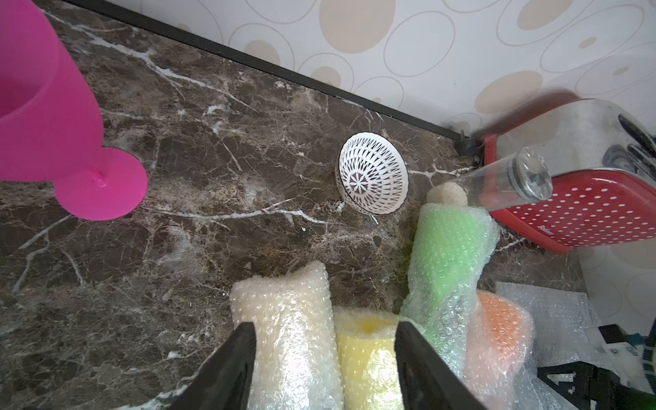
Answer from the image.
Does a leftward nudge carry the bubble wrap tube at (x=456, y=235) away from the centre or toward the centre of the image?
toward the centre
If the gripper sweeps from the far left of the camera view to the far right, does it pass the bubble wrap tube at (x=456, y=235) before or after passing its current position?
after
